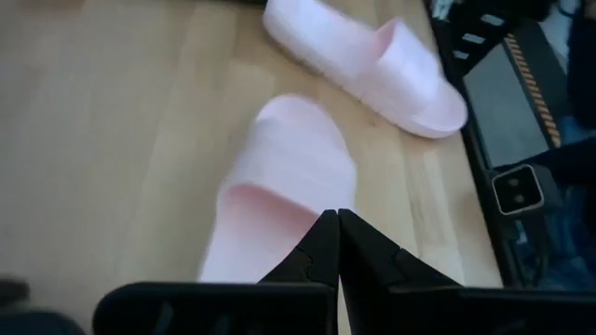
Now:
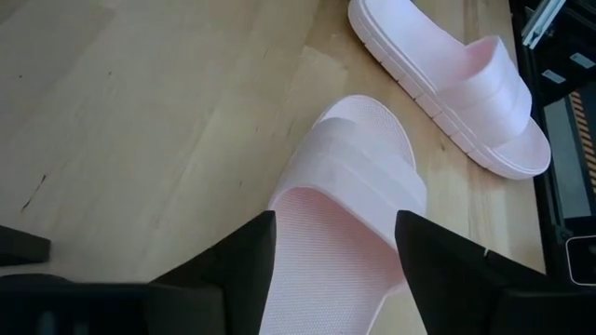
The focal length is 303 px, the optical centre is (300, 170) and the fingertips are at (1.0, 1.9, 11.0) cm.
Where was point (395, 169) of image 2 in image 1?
[322, 153]
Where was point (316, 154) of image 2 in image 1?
[247, 154]
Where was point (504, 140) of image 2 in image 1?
[422, 106]
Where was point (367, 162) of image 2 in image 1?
[295, 152]
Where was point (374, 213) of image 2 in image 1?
[306, 194]
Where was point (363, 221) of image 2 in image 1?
[297, 203]
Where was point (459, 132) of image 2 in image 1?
[384, 108]
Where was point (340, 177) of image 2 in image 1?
[271, 170]
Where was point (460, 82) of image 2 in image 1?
[372, 64]
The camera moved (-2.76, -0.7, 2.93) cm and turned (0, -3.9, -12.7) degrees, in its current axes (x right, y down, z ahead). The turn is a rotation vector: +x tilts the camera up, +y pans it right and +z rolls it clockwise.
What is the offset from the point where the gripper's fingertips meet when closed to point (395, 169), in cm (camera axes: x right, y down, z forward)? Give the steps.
Same point in image 1: (322, 153)
Lens distortion: small
With the camera's turn undone = (322, 153) rotated by (0, 3.9, 12.7) degrees = (346, 160)
Parallax in x = 346 - 395 = -49 px
Pixels from centre = 346 - 300 = 46 px
Depth = (focal length * move right - pixels from centre * move ahead) / parallax = (303 * (-2.76) - 46 * 2.93) / (-49) = (-836.28 - 134.78) / (-49) = -971.06 / (-49) = 19.8 cm
Right of the camera = (x - centre x) * depth / focal length = (395 - 300) * 19.8 / 303 = 6.2 cm
Down from the camera = (y - centre y) * depth / focal length = (169 - 170) * 19.8 / 303 = -0.1 cm
Offset = (right, down, depth) - fingertips = (6.2, -0.1, 19.8) - (1.0, 1.9, 11.0) = (5.2, -2.0, 8.8) cm
Would the fingertips close on that exact spot? no
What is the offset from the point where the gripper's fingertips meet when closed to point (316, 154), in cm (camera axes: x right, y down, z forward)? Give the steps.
Same point in image 1: (247, 154)
Lens distortion: small
With the camera's turn undone = (247, 154) rotated by (0, 3.9, 12.7) degrees = (273, 145)
Parallax in x = 273 - 316 = -43 px
Pixels from centre = 273 - 300 = -27 px
Depth = (focal length * move right - pixels from centre * move ahead) / parallax = (303 * (-2.76) - (-27) * 2.93) / (-43) = (-836.28 - (-79.11)) / (-43) = -757.17 / (-43) = 17.6 cm
Right of the camera = (x - centre x) * depth / focal length = (316 - 300) * 17.6 / 303 = 0.9 cm
Down from the camera = (y - centre y) * depth / focal length = (154 - 170) * 17.6 / 303 = -0.9 cm
Offset = (right, down, depth) - fingertips = (0.9, -0.9, 17.6) - (1.0, 1.9, 11.0) = (-0.1, -2.8, 6.6) cm
Would the fingertips close on that exact spot? no
